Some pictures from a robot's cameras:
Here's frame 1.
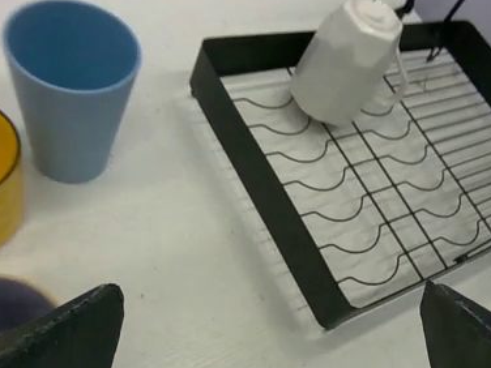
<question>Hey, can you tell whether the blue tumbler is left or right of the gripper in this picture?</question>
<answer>Left</answer>
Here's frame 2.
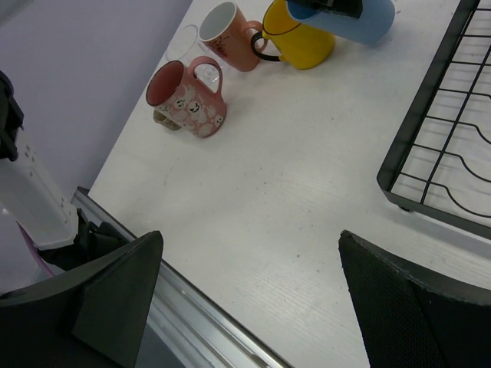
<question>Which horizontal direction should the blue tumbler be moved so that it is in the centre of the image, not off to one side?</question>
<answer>Left</answer>
